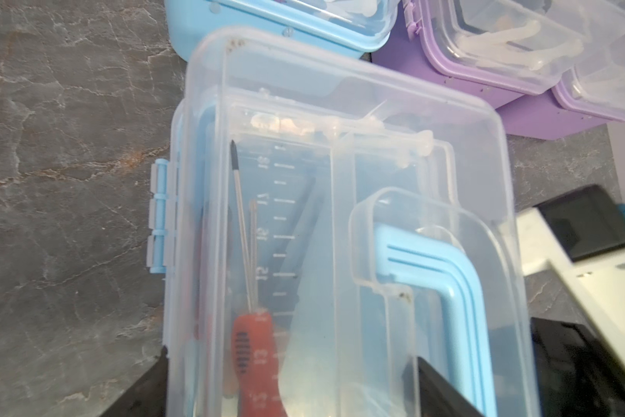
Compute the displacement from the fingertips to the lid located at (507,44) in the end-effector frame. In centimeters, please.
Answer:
Right: 17.3 centimetres / up: 11.7 centimetres / forward: 17.4 centimetres
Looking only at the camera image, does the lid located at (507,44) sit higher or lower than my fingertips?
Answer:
Higher
